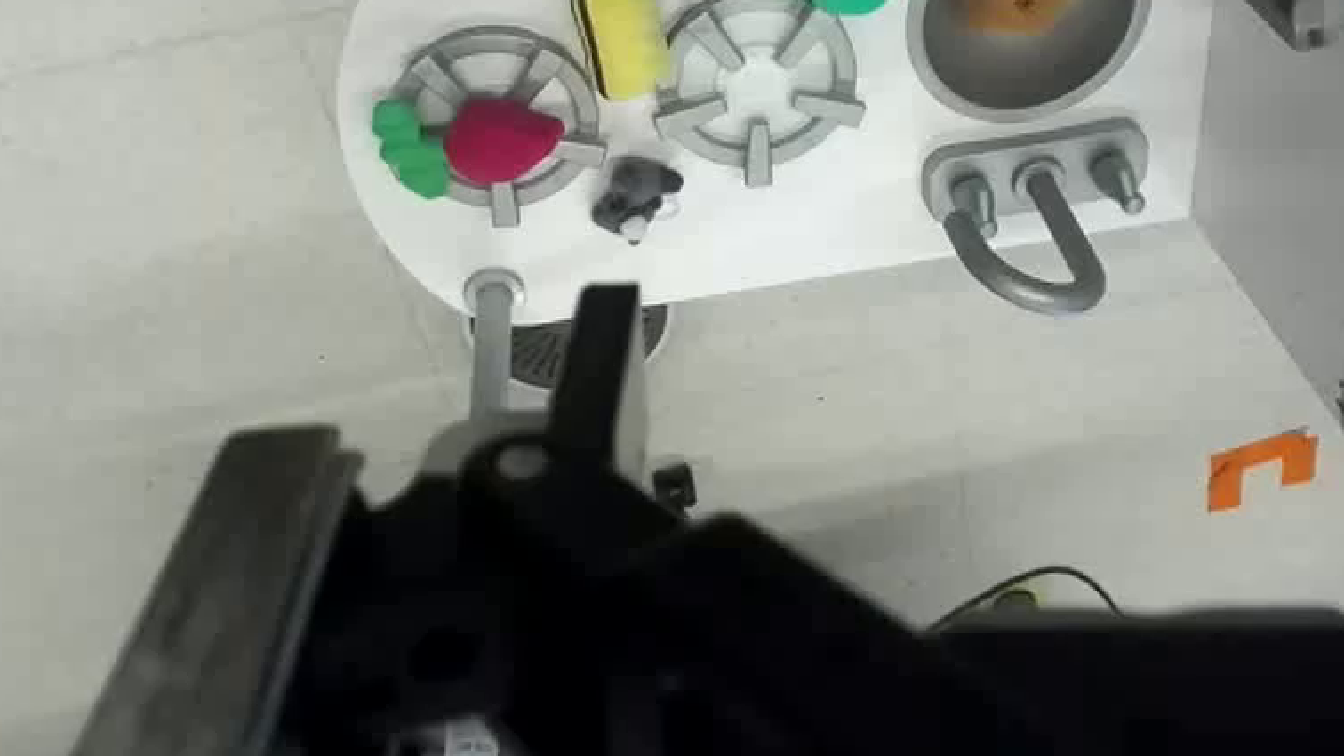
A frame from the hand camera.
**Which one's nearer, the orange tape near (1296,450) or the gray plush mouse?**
The gray plush mouse.

